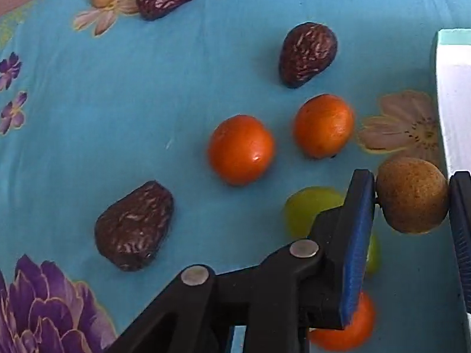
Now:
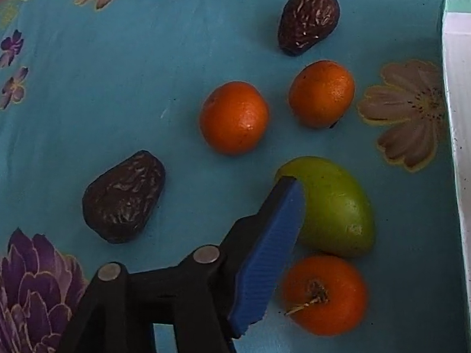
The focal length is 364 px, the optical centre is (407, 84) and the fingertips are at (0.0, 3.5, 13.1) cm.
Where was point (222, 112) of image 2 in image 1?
[231, 144]
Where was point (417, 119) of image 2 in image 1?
[414, 148]
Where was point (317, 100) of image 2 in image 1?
[321, 132]
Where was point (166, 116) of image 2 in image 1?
[172, 146]
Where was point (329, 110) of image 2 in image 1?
[331, 141]
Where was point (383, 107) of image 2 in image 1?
[381, 137]
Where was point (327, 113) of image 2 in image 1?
[330, 144]
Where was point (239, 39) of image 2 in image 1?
[240, 71]
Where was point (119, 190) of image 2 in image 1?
[132, 220]
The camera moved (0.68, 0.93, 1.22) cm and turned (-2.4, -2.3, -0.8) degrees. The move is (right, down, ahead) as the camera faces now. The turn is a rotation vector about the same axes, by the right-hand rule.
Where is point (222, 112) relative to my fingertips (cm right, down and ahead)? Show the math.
Same point in image 1: (231, 144)
Lens distortion: large, but it has little effect on this depth
Without the rotation = (231, 144) rotated by (2.4, 2.3, 0.8) degrees = (249, 125)
Shift in x = 249 - 222 = 27 px
Pixels from centre = 249 - 407 = -158 px
Depth = (focal length · move right - pixels from centre · move ahead) / shift = (364 · 0.68 - (-158) · 1.22) / 27 = (247.52 - (-192.76)) / 27 = 440.28 / 27 = 16.3 cm
Right of the camera ≈ -9.1 cm
Down from the camera ≈ 1.4 cm
Offset = (right, down, depth) - fingertips = (-9.1, 1.4, 16.3) - (0.0, 3.5, 13.1) = (-9.1, -2.1, 3.2) cm
Is that point where the fingertips would close? no
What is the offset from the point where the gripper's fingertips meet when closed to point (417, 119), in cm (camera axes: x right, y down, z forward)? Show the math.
Same point in image 1: (414, 148)
Lens distortion: small
Without the rotation = (414, 148) rotated by (2.4, 2.3, 0.8) degrees = (428, 133)
Shift in y = 133 - 119 = 14 px
Pixels from centre = 133 - 84 = 49 px
Depth = (focal length · move down - pixels from centre · move ahead) / shift = (364 · 0.93 - 49 · 1.22) / 14 = (338.52 - 59.78) / 14 = 278.74 / 14 = 19.9 cm
Right of the camera = (x - centre x) · depth / focal length = (417 - 407) · 19.9 / 364 = 0.5 cm
Down from the camera = (y - centre y) · depth / focal length = (119 - 84) · 19.9 / 364 = 1.9 cm
Offset = (right, down, depth) - fingertips = (0.5, 1.9, 19.9) - (0.0, 3.5, 13.1) = (0.5, -1.6, 6.8) cm
Is that point where the fingertips would close? no
